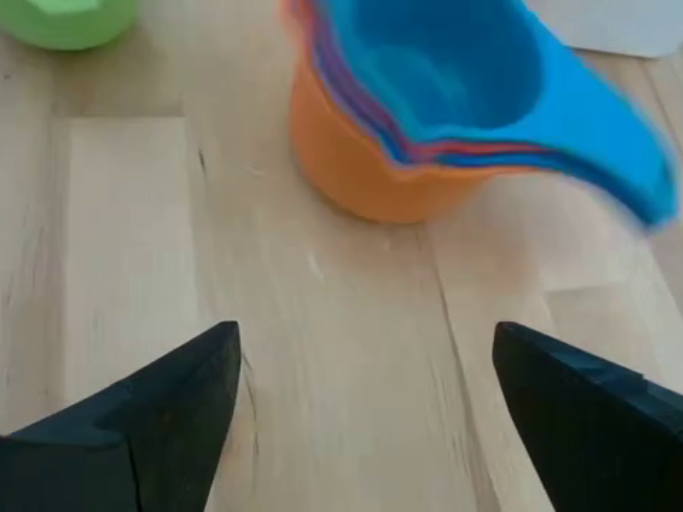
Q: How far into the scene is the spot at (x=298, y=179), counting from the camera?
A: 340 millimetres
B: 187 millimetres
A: B
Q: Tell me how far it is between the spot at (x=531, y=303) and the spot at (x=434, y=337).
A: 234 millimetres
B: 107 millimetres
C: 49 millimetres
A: C
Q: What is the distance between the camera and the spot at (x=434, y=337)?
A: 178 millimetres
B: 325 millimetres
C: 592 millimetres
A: A
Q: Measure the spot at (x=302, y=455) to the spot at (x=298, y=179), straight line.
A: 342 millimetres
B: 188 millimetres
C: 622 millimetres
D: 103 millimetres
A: D
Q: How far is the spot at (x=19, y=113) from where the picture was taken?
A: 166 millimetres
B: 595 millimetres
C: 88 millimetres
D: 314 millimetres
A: A
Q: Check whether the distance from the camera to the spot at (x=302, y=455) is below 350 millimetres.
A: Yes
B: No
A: A
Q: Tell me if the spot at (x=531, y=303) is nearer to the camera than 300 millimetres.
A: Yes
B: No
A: A
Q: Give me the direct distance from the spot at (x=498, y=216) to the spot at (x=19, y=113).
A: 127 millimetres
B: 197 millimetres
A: B
